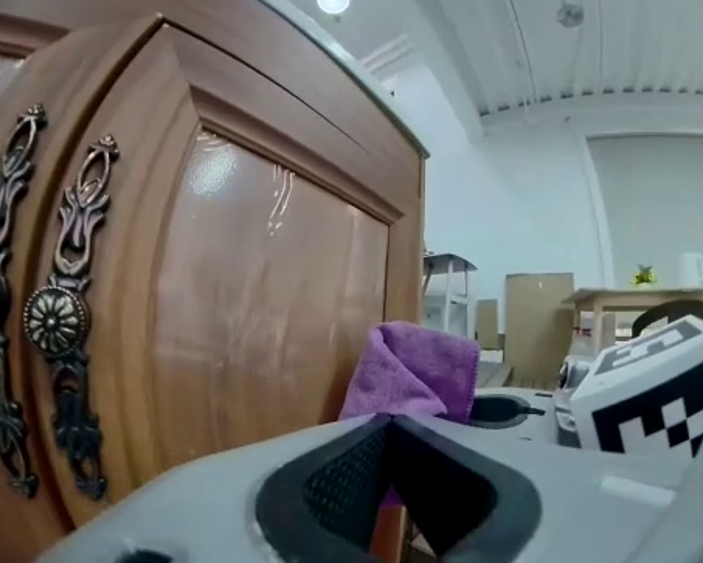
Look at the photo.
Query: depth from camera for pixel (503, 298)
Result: Roughly 1904 mm.
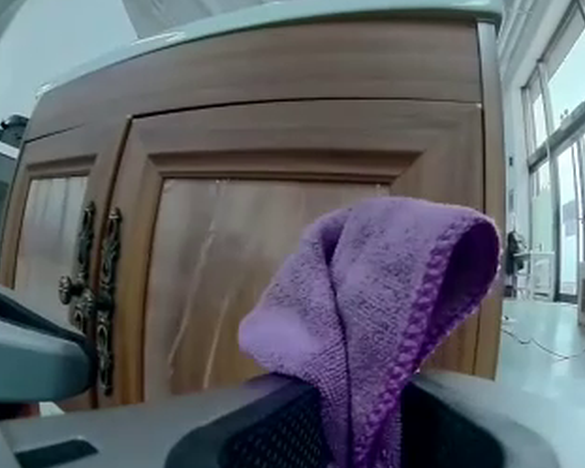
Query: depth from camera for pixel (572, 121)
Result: Roughly 2440 mm.
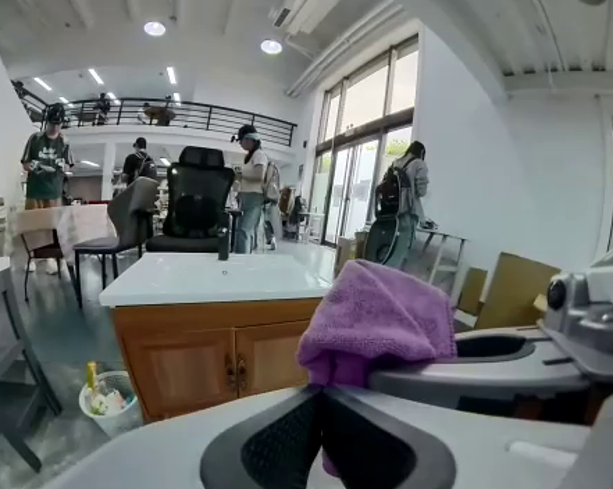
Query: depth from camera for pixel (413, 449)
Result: Roughly 41 mm.
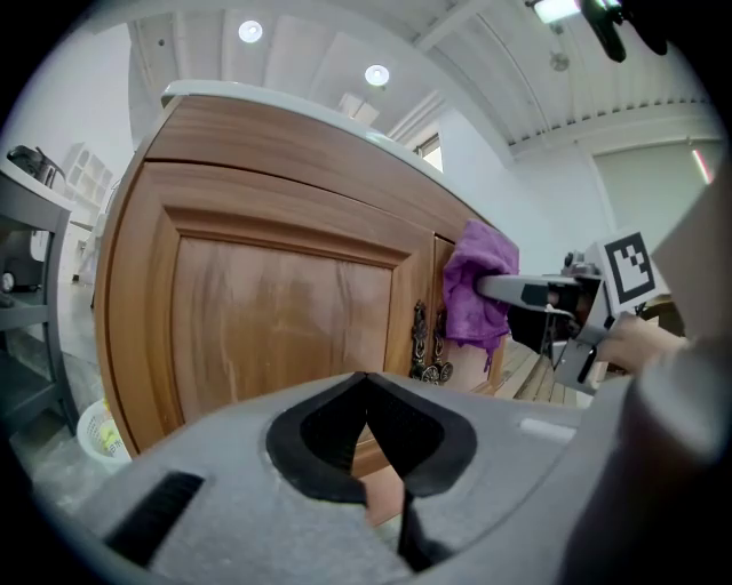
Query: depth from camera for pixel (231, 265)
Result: Roughly 98 mm.
